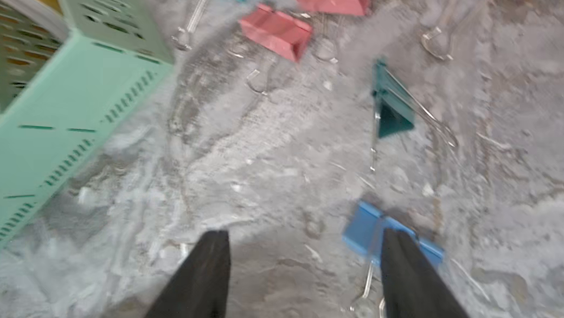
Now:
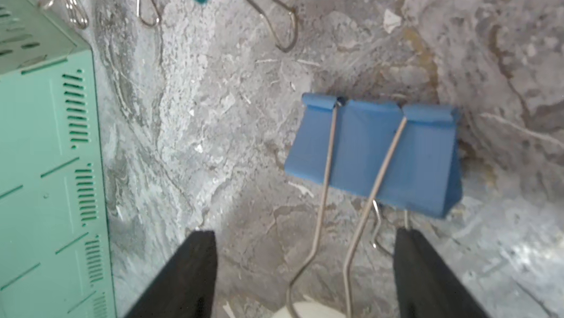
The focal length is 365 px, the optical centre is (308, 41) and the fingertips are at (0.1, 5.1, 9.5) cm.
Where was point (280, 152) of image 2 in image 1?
[312, 223]
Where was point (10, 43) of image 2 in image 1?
[127, 25]
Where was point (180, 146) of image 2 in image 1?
[217, 177]
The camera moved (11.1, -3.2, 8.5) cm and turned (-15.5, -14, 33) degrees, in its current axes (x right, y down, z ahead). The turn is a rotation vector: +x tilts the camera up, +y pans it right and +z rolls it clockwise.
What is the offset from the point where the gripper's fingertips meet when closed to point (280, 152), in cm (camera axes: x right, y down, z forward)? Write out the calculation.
In image 1: (312, 223)
Lens distortion: small
With the camera's turn undone = (312, 223) rotated by (15.5, 14, -33) degrees = (465, 69)
Disparity in x = 465 - 280 = 185 px
Pixels from centre = 465 - 308 = 157 px
Depth = (focal length × move right - pixels from centre × move ahead) / disparity = (365 × 11.1 - 157 × 8.5) / 185 = (4051.5 - 1334.5) / 185 = 2717 / 185 = 14.7 cm
Right of the camera ≈ -1.1 cm
Down from the camera ≈ 4.2 cm
From the fingertips = (right, down, depth) - fingertips = (-1.1, 4.2, 14.7) - (0.1, 5.1, 9.5) = (-1.2, -0.9, 5.2) cm
Is that point where the fingertips would close? no
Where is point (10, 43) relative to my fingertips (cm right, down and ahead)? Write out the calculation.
In image 1: (127, 25)
Lens distortion: small
With the camera's turn undone = (127, 25) rotated by (15.5, 14, -33) degrees = (214, 5)
Disparity in x = 214 - 10 = 204 px
Pixels from centre = 214 - 308 = -94 px
Depth = (focal length × move right - pixels from centre × move ahead) / disparity = (365 × 11.1 - (-94) × 8.5) / 204 = (4051.5 - (-799)) / 204 = 4850.5 / 204 = 23.8 cm
Right of the camera = (x - centre x) × depth / focal length = (10 - 308) × 23.8 / 365 = -19.4 cm
Down from the camera = (y - centre y) × depth / focal length = (43 - 41) × 23.8 / 365 = 0.1 cm
From the fingertips = (right, down, depth) - fingertips = (-19.4, 0.1, 23.8) - (0.1, 5.1, 9.5) = (-19.5, -5.0, 14.3) cm
Is that point where the fingertips would close? no
